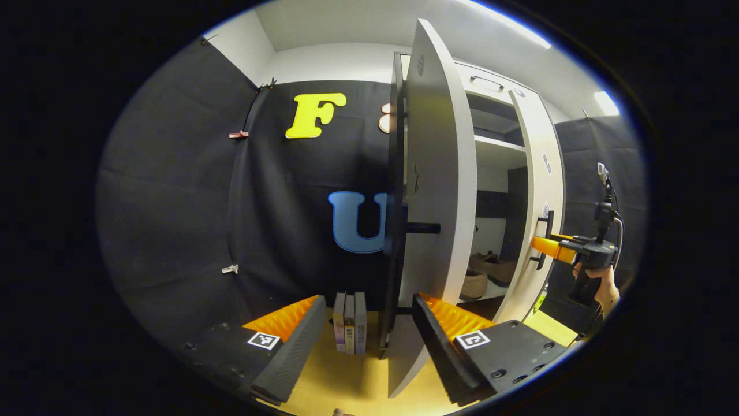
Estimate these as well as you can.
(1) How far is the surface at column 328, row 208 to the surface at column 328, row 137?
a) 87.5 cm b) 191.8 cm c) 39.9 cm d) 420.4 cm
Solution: c) 39.9 cm
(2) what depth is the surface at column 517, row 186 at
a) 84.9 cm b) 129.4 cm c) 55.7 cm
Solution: c) 55.7 cm
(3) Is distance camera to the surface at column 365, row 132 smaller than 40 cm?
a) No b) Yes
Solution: a) No
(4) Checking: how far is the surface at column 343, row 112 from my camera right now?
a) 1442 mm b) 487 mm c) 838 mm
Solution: c) 838 mm
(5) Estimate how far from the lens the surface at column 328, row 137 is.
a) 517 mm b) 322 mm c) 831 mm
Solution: c) 831 mm
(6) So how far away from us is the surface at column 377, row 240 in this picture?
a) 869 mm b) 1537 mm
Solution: a) 869 mm
